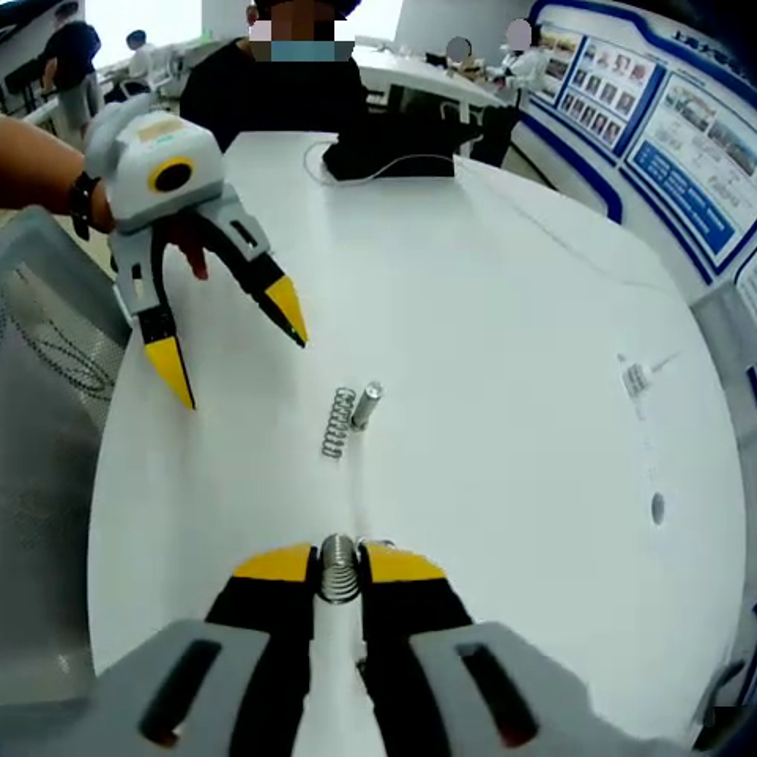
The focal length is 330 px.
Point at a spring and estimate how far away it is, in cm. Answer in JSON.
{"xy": [339, 418], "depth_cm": 25.6}
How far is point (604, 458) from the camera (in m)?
0.270
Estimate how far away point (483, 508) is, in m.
0.237
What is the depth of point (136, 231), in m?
0.169
